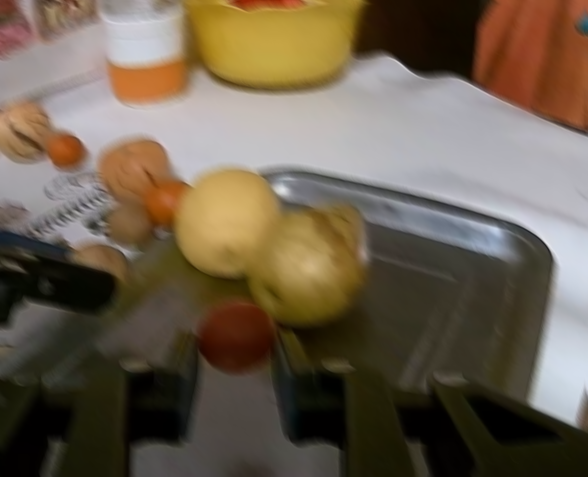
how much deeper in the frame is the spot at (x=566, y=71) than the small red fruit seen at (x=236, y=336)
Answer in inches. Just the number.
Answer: 21.2
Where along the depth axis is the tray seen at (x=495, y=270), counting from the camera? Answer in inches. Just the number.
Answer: 10.9
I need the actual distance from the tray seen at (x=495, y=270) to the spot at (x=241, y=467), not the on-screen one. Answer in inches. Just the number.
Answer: 6.9
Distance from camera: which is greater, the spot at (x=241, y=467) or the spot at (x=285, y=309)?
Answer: spot at (x=285, y=309)
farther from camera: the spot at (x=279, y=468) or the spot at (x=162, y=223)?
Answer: spot at (x=162, y=223)
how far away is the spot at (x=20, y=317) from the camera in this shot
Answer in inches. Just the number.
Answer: 9.4
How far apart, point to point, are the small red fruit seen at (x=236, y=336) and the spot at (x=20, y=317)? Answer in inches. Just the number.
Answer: 6.2
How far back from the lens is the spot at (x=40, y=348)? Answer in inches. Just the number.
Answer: 8.2
